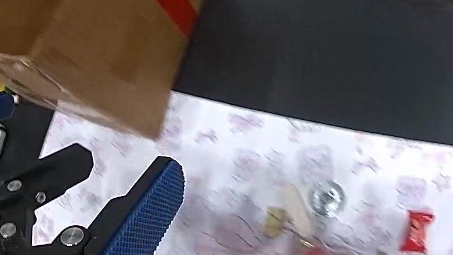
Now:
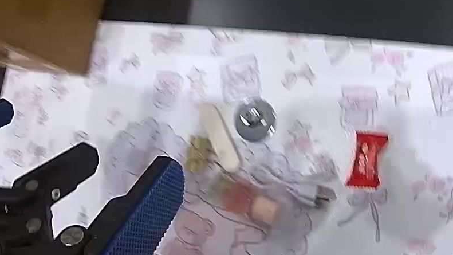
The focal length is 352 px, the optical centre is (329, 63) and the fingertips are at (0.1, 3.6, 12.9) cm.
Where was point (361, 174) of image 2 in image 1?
[412, 242]
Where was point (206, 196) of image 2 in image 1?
out of view
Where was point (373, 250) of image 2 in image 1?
out of view
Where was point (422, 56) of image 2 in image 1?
out of view
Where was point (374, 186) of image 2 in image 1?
[421, 251]
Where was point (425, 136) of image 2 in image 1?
out of view
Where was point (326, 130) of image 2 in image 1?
[385, 209]
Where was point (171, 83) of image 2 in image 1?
[250, 160]
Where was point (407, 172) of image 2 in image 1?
[444, 241]
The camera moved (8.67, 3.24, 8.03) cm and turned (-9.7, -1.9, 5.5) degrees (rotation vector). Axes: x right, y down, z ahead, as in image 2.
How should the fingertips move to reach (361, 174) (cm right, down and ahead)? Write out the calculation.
Same point in image 1: (412, 242)
Lens distortion: too large to triangulate
Estimated depth ≈ 26.3 cm
Right of the camera ≈ 2.5 cm
Down from the camera ≈ 8.6 cm
Offset = (right, down, depth) - fingertips = (2.5, 8.6, 26.3) - (0.1, 3.6, 12.9) = (2.4, 5.0, 13.4) cm
Between the fingers? no
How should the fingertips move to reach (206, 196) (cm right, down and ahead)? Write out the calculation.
Same point in image 1: out of view, so can't triangulate
Estimated depth ≈ 28.8 cm
Right of the camera ≈ -11.1 cm
Down from the camera ≈ 12.0 cm
Offset = (right, down, depth) - fingertips = (-11.1, 12.0, 28.8) - (0.1, 3.6, 12.9) = (-11.2, 8.4, 15.9) cm
Between the fingers? no
